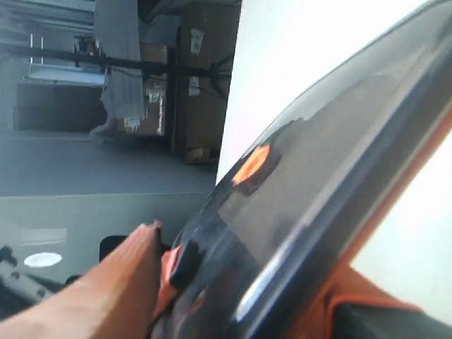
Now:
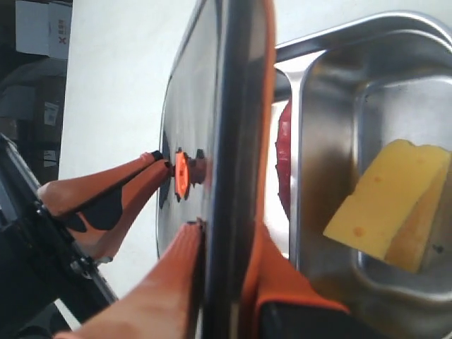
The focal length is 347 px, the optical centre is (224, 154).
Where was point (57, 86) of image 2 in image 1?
[202, 13]
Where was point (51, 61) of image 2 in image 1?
out of view
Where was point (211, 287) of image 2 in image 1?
moved
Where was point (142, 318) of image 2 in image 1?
on the gripper
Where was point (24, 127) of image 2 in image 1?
[172, 54]
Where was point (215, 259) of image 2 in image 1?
moved
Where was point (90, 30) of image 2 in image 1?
out of view
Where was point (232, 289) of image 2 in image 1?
moved
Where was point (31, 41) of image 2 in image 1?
out of view
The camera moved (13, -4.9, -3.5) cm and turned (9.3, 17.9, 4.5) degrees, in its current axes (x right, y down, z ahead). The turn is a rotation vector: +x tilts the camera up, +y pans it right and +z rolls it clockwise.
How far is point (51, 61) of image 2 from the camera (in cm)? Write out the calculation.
In image 1: out of view, so can't triangulate
Depth ≈ 145.8 cm
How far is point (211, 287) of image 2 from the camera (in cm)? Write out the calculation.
In image 1: it moved, so can't triangulate
Depth ≈ 7.2 cm
